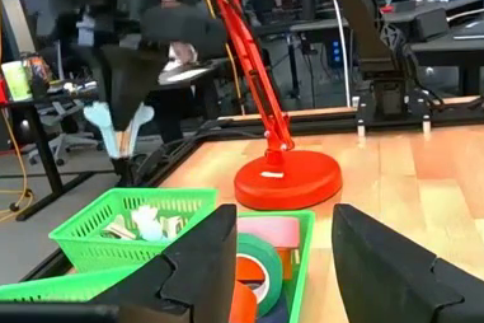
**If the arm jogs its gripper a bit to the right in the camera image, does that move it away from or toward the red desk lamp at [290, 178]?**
toward

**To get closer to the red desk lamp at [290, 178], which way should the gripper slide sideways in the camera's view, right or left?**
right

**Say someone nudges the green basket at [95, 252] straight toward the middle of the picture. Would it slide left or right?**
right

